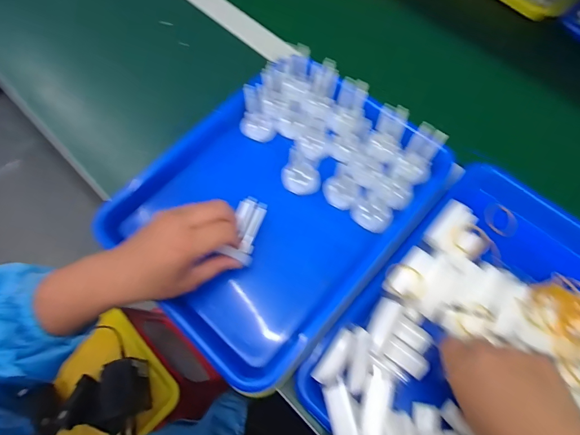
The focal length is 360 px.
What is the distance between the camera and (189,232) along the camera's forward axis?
0.28m

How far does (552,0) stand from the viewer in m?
0.54

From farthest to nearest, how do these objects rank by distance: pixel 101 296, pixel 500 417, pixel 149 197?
pixel 149 197 > pixel 101 296 > pixel 500 417

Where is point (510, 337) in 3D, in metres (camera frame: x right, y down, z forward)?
(0.199, 0.108, 0.343)

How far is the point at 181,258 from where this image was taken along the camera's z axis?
28.6cm

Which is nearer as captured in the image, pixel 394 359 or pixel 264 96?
pixel 394 359

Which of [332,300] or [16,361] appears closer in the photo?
[16,361]

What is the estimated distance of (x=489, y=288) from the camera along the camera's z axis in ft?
1.24

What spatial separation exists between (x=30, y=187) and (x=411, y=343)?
1.47 metres

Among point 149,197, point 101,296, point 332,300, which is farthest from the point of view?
point 149,197

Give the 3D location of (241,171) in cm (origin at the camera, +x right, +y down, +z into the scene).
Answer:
(-5.9, -5.6, 43.4)

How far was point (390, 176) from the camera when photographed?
404mm

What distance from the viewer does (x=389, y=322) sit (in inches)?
14.24

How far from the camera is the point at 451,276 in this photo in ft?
1.25

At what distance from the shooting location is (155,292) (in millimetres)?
299

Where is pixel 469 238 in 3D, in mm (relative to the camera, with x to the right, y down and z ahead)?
(192, 22, 404)

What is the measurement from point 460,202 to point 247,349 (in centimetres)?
28.1

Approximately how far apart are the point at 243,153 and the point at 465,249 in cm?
27.0

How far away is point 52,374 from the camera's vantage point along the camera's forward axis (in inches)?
12.40

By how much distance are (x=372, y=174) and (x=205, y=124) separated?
0.649 ft

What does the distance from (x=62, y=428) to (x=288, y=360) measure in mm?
425

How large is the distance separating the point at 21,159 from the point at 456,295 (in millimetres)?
1525

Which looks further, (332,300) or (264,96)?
(264,96)
